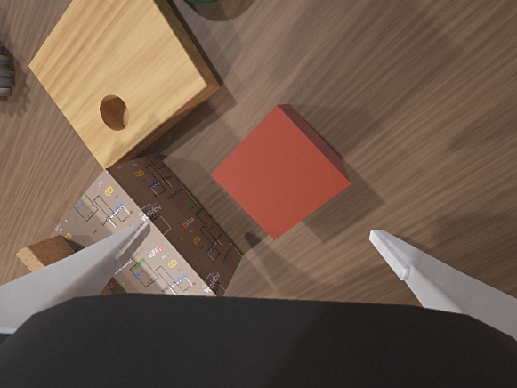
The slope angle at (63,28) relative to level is 0 degrees.
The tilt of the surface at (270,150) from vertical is 90 degrees.
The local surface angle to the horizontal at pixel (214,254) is 90 degrees.
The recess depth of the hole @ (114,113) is 1.1 centimeters.
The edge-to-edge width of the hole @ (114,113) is 2.1 centimeters.
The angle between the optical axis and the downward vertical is 25 degrees.
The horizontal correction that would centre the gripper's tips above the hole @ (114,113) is 11.0 centimeters.
